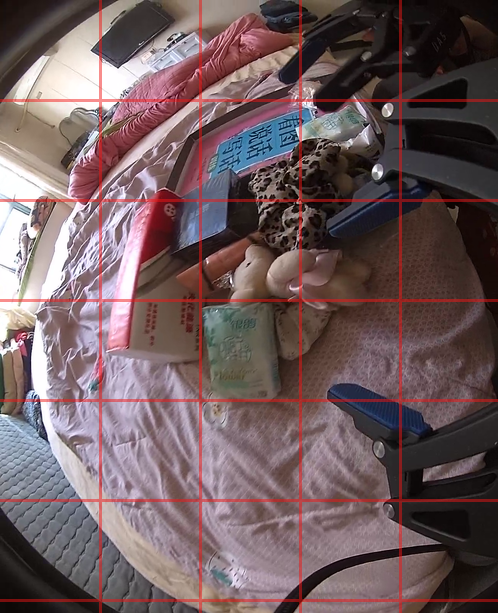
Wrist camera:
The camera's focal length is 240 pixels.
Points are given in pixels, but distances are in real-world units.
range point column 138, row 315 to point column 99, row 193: 71.7cm.
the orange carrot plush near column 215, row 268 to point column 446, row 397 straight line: 20.6cm.
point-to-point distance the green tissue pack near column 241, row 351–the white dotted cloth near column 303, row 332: 4.7cm.
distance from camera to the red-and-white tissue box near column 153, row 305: 19.3cm.
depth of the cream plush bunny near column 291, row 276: 14.8cm.
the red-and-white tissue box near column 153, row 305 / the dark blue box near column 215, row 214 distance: 9.7cm.
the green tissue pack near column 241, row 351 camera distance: 16.9cm.
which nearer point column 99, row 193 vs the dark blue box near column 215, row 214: The dark blue box near column 215, row 214.
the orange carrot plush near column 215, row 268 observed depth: 19.1cm.
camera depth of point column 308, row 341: 17.2cm.
